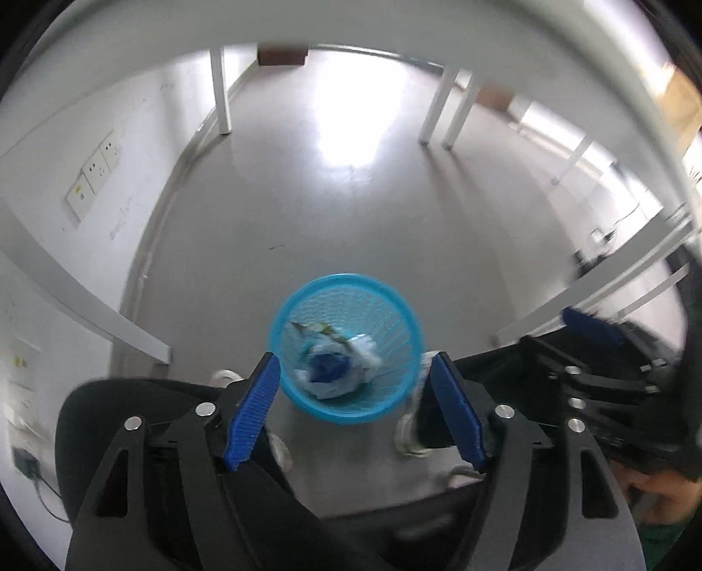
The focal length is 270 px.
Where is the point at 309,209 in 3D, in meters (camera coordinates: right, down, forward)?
(-0.156, -0.291, 0.919)

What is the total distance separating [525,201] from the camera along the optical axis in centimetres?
122.9

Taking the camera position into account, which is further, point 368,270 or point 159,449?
point 368,270

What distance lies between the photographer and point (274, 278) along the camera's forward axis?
77.6 centimetres

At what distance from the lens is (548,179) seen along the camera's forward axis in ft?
4.86

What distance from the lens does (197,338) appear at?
25.55 inches

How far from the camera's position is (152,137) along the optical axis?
61.2 cm

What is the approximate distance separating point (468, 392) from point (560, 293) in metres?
0.65

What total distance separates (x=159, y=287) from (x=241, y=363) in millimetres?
374

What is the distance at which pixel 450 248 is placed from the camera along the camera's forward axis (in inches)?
37.22

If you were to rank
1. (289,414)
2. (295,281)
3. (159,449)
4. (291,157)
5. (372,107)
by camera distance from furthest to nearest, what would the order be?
(372,107) → (291,157) → (295,281) → (289,414) → (159,449)

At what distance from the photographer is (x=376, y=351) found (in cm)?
65.2

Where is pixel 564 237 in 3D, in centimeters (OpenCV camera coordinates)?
(119.5, -30.8, 117.2)

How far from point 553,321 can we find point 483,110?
2265 millimetres

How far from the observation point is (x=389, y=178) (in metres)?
1.07

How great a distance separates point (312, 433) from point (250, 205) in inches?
30.28

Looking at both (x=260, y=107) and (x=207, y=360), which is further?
(x=260, y=107)
